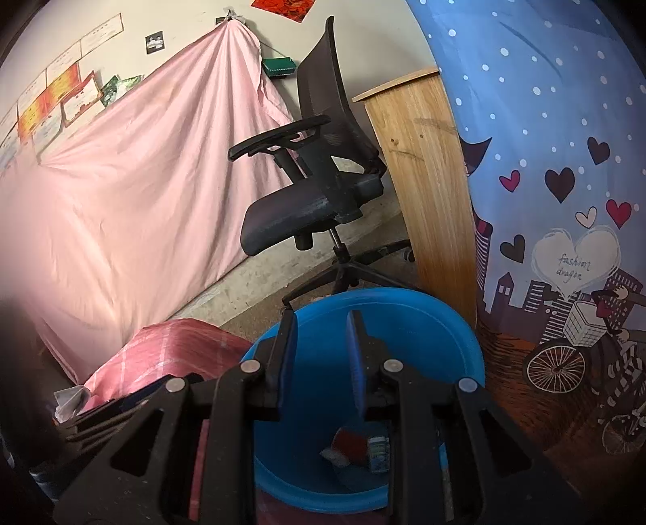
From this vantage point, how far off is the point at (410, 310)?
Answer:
27.2 cm
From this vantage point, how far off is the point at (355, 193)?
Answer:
57.8 cm
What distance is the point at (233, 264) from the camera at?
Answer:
115.6 cm
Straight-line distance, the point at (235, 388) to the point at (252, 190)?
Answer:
110.1 cm
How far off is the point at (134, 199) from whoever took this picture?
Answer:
88.1 cm
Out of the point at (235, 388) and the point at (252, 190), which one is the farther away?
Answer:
the point at (252, 190)
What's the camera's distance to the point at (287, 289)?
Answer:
129.5 cm
